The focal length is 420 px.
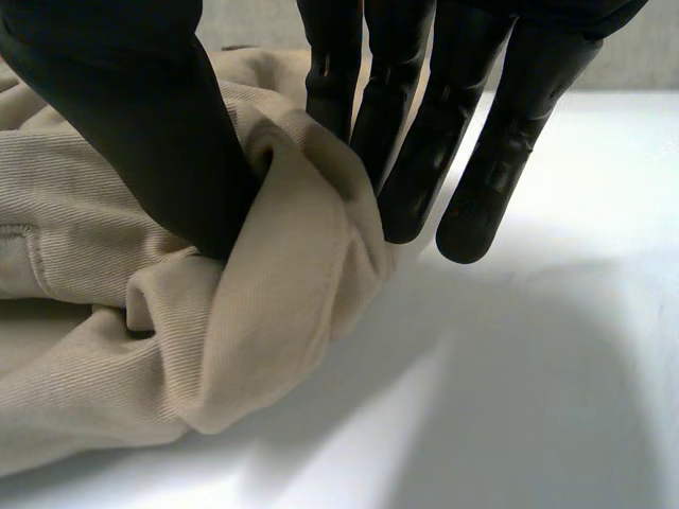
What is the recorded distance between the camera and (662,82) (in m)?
0.52

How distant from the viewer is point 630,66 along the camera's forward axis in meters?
0.53

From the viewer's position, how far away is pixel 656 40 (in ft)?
1.66

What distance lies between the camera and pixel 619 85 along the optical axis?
1.774 feet

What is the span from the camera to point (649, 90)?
1.703 ft

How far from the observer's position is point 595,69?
21.52 inches
